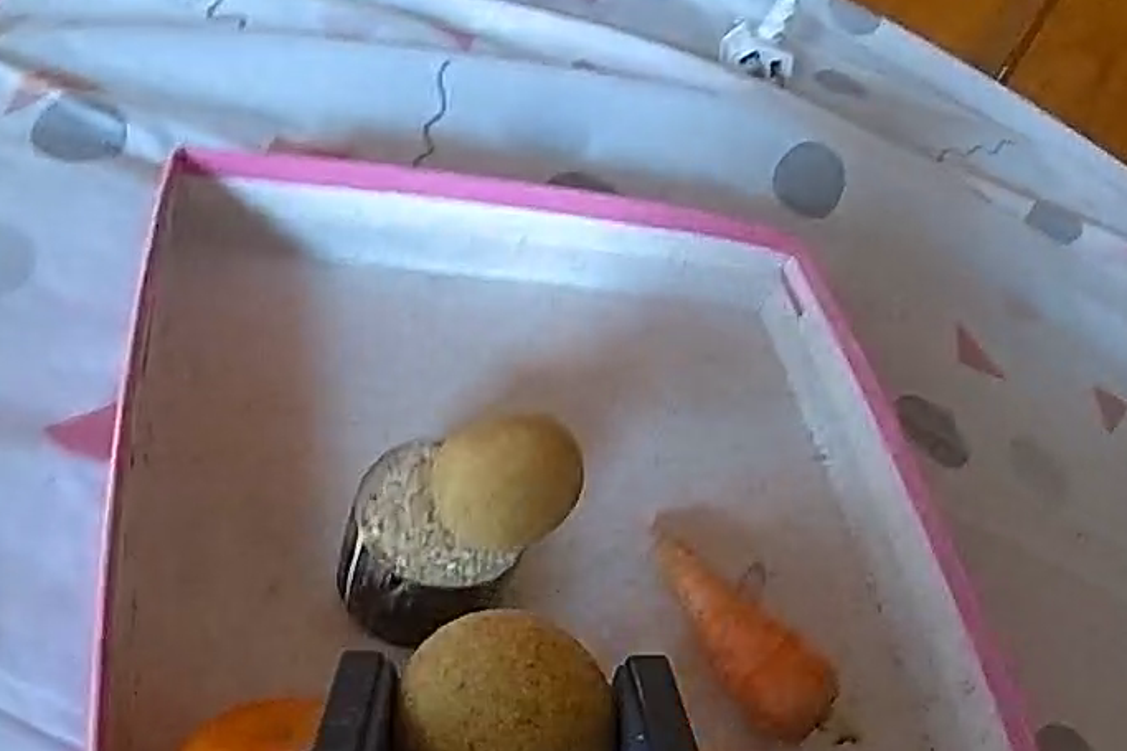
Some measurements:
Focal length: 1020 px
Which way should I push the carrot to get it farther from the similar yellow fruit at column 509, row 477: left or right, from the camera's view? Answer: right
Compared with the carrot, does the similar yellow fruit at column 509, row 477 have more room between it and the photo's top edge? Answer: no
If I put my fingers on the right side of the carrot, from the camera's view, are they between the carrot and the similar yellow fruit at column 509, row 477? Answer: no
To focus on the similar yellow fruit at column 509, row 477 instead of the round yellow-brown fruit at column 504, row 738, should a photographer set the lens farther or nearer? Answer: farther
